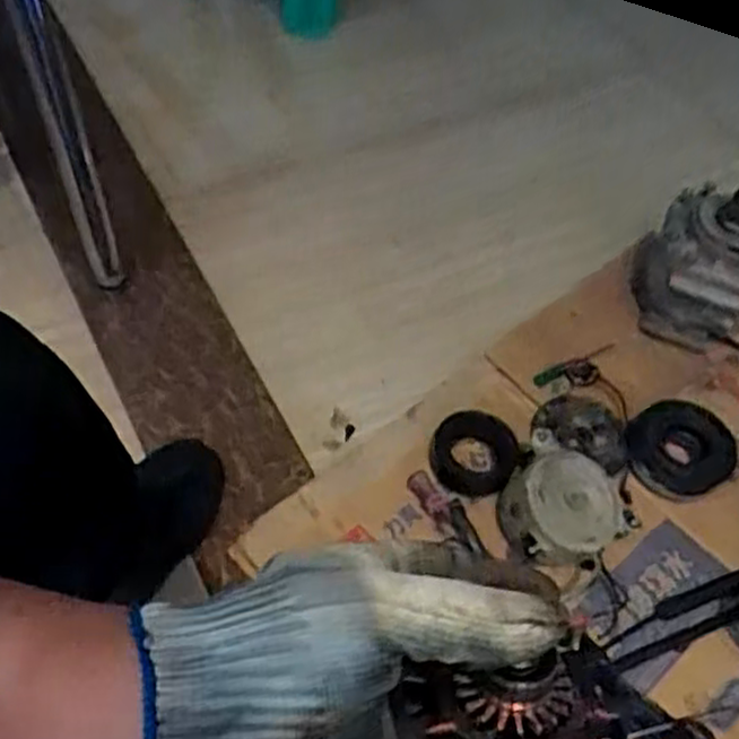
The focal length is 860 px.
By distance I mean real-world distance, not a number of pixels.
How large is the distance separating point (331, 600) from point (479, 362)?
2.628 ft

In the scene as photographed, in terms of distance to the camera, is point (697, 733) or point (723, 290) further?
point (723, 290)

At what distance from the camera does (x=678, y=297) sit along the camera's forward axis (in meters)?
1.054

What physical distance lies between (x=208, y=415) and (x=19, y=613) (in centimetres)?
67.6

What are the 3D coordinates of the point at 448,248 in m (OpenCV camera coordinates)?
(0.101, -0.157, 1.124)

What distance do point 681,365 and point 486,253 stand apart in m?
0.280

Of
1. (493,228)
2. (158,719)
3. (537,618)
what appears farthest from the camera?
(493,228)

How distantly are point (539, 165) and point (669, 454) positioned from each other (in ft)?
2.085

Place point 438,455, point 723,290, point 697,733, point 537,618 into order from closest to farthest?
point 537,618 < point 697,733 < point 438,455 < point 723,290

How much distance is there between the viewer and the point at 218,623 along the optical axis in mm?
258

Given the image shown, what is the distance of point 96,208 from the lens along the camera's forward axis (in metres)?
0.862

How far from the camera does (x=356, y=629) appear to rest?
25.2cm

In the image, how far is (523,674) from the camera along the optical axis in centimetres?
27.6

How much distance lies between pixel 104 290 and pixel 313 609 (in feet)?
2.691

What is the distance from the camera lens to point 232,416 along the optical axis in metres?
0.933

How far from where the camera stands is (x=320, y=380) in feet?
3.337

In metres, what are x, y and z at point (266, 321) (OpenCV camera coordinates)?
(-0.128, -0.059, 1.057)

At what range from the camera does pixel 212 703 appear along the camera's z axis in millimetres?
244

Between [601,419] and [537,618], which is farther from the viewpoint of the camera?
[601,419]

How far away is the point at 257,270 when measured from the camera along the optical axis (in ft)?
3.695

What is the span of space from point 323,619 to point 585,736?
10.0 centimetres

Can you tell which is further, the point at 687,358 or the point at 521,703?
the point at 687,358

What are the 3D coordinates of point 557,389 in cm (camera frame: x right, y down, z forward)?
(22.0, 2.3, 101.6)
